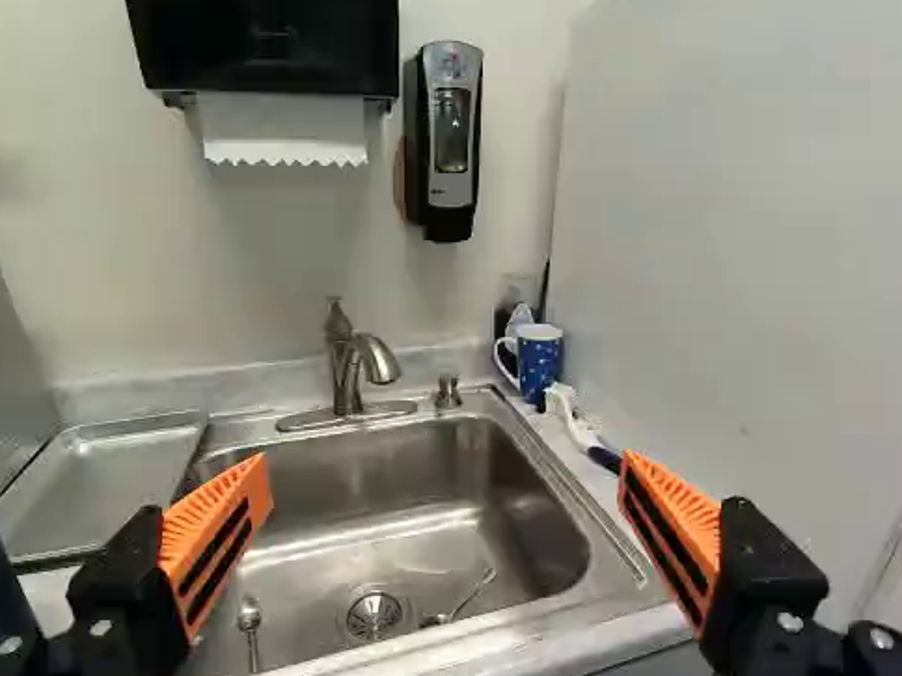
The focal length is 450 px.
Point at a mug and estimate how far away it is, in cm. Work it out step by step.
Position in the image: (537, 345)
Endpoints: (528, 324), (528, 401)
Size in pixels = 401 - 324 = 77 px
True size ~ 14.8 cm
Distance from the camera = focal length * true size / size in pixels = 450 * 14.8 / 77 = 86.5 cm
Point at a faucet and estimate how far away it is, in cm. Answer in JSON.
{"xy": [355, 349], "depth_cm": 67.2}
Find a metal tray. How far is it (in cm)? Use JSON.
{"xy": [101, 470], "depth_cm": 69.7}
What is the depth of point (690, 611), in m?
0.131
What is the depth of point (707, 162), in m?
0.503
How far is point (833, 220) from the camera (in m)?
0.380
